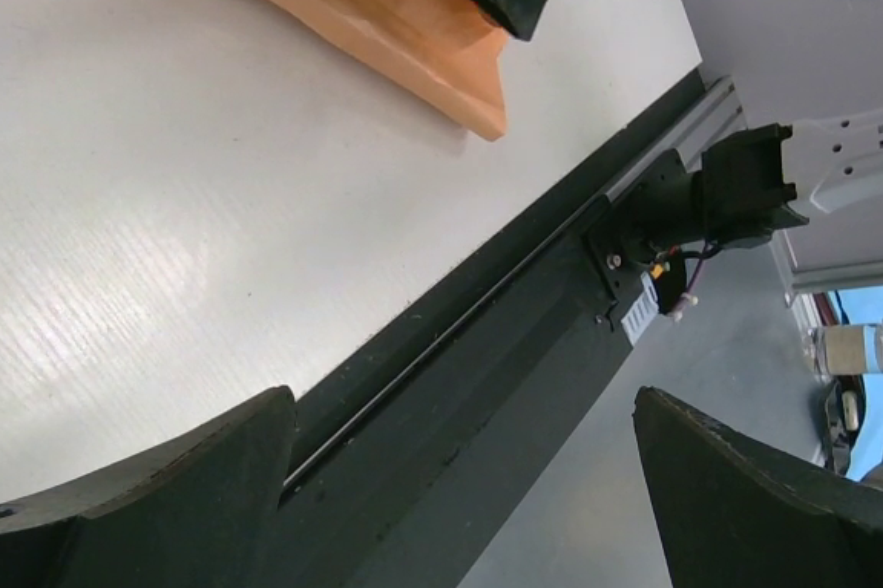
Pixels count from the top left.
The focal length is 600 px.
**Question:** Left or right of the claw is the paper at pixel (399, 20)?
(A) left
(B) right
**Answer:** (A)

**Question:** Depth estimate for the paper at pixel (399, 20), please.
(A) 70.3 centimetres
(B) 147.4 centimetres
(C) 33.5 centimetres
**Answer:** (C)

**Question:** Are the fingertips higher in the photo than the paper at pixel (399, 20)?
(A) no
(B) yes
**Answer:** (A)

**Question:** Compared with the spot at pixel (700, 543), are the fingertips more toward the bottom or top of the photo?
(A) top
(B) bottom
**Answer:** (A)

